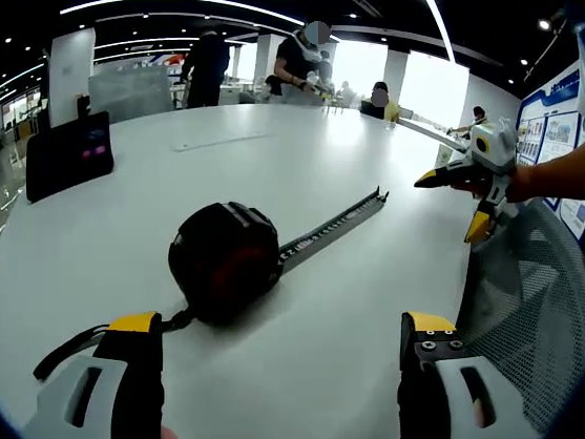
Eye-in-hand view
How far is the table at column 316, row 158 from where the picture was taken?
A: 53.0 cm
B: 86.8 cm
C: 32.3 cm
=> A
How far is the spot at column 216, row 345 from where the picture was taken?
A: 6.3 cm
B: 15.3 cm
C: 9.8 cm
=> B
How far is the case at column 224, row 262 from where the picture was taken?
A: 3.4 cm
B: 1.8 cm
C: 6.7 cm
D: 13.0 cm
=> D
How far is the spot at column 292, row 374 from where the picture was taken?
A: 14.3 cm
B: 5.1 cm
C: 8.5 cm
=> A
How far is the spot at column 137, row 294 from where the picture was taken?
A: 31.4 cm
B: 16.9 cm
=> B
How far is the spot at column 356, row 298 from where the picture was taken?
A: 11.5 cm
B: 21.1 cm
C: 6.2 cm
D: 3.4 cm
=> B
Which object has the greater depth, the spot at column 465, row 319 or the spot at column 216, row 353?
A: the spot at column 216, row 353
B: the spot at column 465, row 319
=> B
